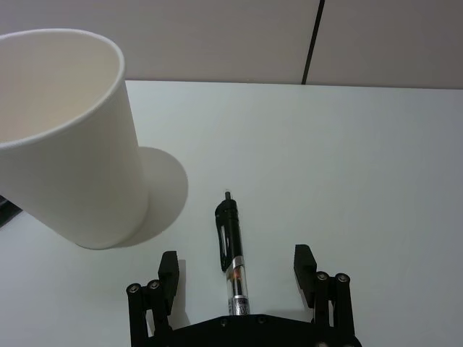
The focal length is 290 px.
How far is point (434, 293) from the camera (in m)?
0.18
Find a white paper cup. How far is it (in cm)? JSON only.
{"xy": [69, 138], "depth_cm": 10.7}
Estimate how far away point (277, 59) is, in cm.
28.0
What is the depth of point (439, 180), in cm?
23.2
